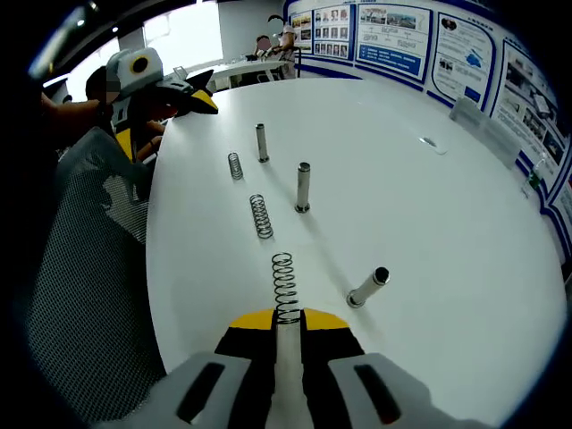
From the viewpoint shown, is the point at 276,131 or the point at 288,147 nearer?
the point at 288,147

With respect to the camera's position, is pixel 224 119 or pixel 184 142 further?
pixel 224 119

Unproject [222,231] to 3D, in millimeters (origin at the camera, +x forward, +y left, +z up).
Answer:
(194, 72, -11)

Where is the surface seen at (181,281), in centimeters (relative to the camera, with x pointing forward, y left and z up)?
(15.8, 10.6, -6.0)

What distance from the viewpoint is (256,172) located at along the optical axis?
25.4 centimetres

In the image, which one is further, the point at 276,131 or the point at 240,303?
the point at 276,131

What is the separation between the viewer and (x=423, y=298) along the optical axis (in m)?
0.140

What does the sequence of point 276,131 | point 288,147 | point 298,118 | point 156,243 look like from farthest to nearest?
point 298,118, point 276,131, point 288,147, point 156,243

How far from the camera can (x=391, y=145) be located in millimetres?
309

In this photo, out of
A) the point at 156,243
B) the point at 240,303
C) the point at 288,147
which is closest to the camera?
the point at 240,303

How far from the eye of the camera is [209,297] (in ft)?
0.494

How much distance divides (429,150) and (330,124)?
0.235 m

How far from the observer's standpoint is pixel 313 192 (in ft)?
0.742

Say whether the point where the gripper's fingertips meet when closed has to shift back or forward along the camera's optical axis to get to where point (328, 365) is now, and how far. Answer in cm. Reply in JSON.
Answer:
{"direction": "back", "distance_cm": 7.5}

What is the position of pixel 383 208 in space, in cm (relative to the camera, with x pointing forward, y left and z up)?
(21.0, -11.5, 1.5)

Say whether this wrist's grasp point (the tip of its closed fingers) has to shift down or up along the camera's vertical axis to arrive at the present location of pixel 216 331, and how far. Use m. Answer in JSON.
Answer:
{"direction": "down", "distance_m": 0.032}

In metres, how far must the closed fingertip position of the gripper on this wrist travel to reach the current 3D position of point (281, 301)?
0.027

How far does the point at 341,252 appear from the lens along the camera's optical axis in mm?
177

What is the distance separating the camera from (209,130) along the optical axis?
356mm

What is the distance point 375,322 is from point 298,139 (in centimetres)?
29.5

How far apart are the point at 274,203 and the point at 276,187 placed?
2.7cm

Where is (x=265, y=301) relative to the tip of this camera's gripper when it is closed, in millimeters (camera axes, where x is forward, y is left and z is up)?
(24, 24, -7)

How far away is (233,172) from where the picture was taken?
0.241m

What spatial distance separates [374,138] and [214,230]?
0.328 meters

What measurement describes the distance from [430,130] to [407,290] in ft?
1.690

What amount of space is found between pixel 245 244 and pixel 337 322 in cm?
12.6

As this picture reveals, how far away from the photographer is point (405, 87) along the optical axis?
1531 millimetres
